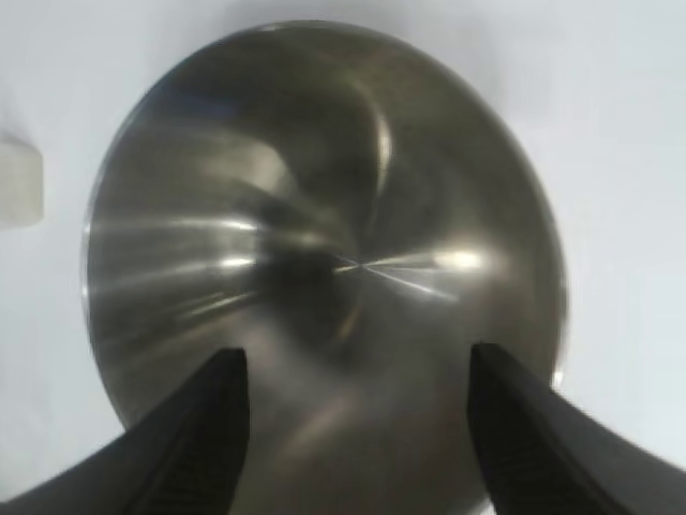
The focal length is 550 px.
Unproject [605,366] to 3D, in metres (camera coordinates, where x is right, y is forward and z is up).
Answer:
(0.112, 0.240, -0.052)

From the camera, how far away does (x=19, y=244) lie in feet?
1.15

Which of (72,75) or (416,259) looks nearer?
(416,259)

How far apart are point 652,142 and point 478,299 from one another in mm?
98

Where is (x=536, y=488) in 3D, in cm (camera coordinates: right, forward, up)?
(2.9, 8.4, -3.7)

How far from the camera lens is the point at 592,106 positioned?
238mm

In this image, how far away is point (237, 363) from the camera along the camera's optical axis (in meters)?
0.11

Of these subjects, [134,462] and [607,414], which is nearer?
[134,462]

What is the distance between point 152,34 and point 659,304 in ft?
0.95

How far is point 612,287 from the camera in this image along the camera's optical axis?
0.24m

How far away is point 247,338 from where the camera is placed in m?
0.28

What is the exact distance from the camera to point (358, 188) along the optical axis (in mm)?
267

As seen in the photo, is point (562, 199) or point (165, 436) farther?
point (562, 199)

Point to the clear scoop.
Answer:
[19,182]

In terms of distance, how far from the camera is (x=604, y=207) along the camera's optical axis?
9.40 inches

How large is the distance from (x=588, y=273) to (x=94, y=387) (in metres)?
0.29

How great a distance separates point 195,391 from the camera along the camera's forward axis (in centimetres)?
9.7

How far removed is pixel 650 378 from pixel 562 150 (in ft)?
0.34
